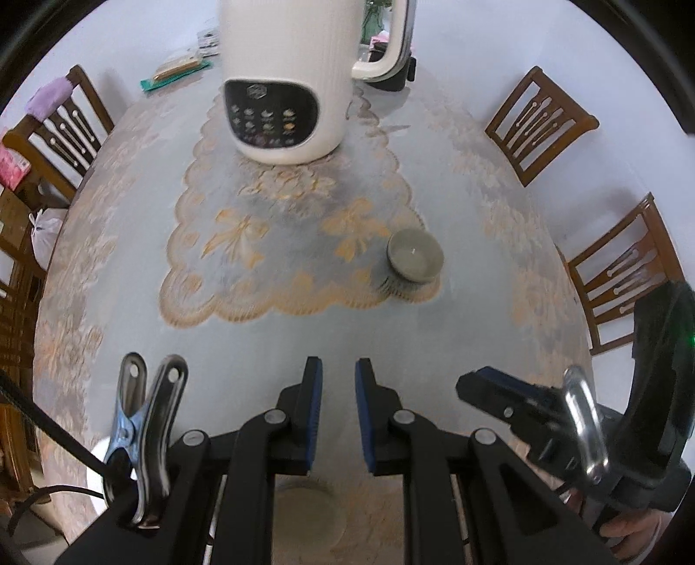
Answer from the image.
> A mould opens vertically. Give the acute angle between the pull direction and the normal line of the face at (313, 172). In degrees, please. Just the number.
0
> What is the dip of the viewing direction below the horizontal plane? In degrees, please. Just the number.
64
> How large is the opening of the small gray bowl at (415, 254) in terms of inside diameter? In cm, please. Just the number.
5
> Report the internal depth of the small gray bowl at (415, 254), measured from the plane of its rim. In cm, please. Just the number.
2
